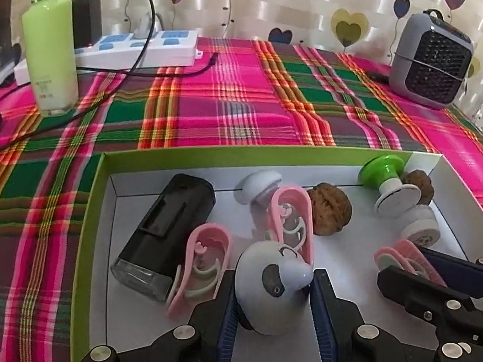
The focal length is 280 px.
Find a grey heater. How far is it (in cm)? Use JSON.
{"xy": [433, 55], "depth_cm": 29.2}
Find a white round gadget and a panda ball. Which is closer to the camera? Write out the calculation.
White round gadget: pixel (418, 227), depth ≈ 15.5 cm
Panda ball: pixel (271, 274), depth ≈ 10.6 cm
Comparison: 10.6 < 15.5
Closer to the camera: panda ball
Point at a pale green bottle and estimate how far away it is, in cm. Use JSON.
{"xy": [55, 66], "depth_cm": 16.2}
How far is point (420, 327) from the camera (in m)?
0.136
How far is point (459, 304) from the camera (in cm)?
9.7
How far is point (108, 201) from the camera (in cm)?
13.4
